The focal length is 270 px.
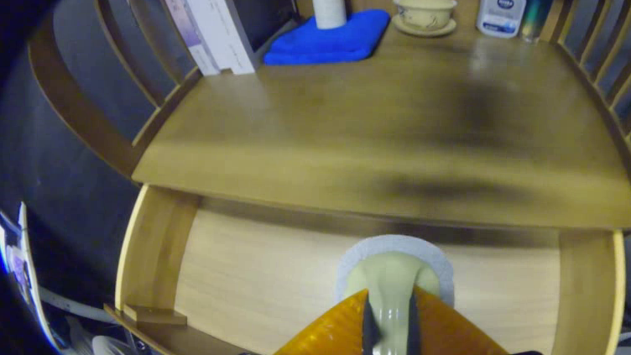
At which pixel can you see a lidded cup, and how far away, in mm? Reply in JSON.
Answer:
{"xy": [425, 8], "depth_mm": 251}

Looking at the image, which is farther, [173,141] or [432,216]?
[173,141]

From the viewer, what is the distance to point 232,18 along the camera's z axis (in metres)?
0.25

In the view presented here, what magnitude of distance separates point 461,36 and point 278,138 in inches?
11.51

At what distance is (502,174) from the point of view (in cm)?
16.5

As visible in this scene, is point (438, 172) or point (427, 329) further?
point (438, 172)

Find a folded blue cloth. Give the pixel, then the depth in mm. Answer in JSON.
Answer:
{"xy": [331, 42], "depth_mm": 288}

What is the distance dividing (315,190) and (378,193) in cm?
4.7

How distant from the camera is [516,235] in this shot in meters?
0.23

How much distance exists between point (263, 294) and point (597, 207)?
0.35 m

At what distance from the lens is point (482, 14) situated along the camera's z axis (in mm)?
256

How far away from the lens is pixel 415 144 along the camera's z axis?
0.658 feet

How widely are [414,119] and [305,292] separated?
9.06 inches

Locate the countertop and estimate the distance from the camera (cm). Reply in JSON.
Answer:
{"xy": [394, 130], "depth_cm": 21.4}

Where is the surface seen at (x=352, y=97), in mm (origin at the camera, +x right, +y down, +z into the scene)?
(33, -88, 249)

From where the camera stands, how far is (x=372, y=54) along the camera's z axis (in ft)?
0.95

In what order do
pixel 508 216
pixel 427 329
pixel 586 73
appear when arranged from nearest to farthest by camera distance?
1. pixel 427 329
2. pixel 508 216
3. pixel 586 73

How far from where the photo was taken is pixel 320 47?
292mm

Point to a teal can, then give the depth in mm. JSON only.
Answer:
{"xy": [539, 6], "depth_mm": 200}

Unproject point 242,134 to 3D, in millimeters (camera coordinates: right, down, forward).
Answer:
(-74, -48, 260)

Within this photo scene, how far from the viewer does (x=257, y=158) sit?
236mm
